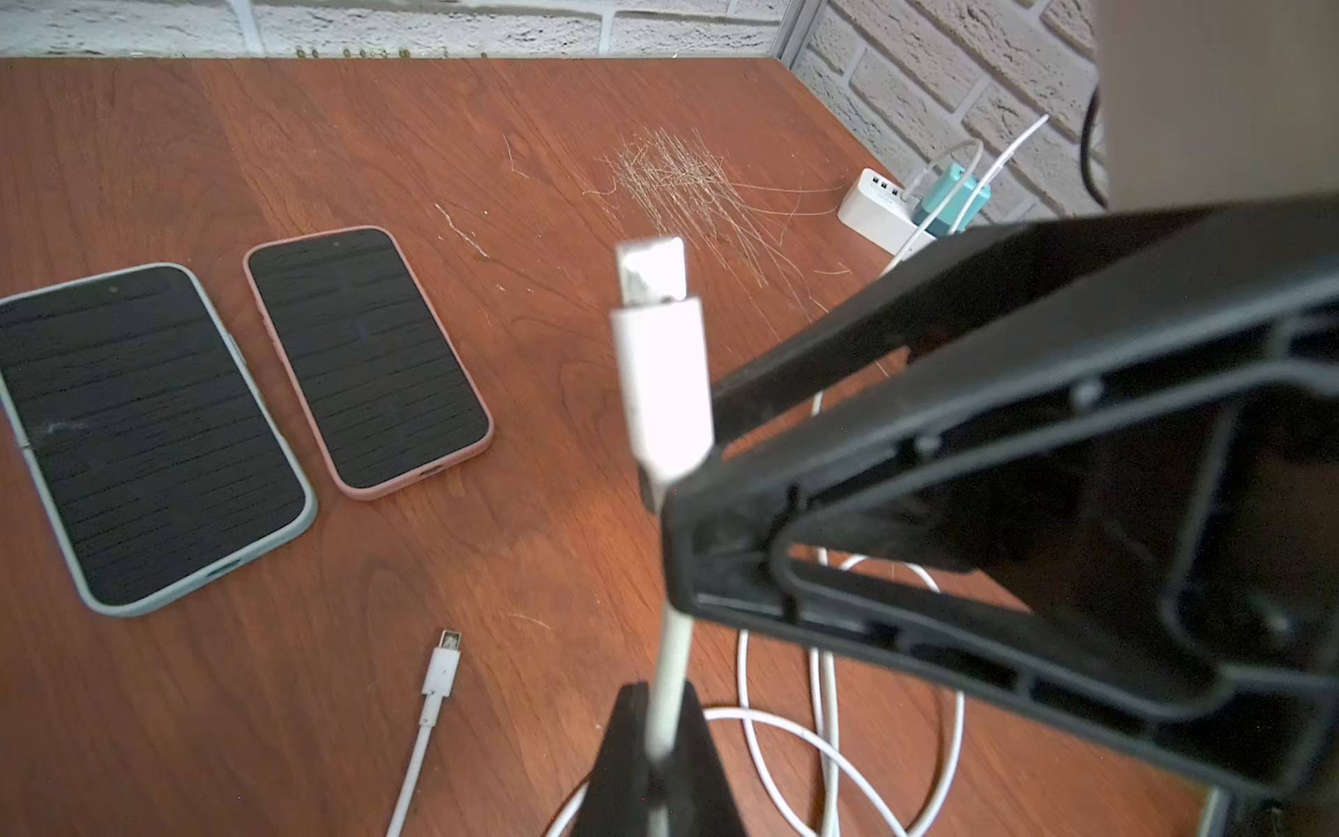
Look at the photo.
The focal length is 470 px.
How much is the width of the white power strip? No need to be exact. Use a full sentence.
The physical width of the white power strip comes out to 7 cm.
What's the camera's distance to the white power strip? No need to be exact. Use a full sentence.
The white power strip sits 44 cm from the camera.
Compute the depth of the phone at column 388, row 393 in camera coordinates. No need to be exact. Use a full sentence.
From the viewpoint of this photo, the phone at column 388, row 393 is 24 cm away.
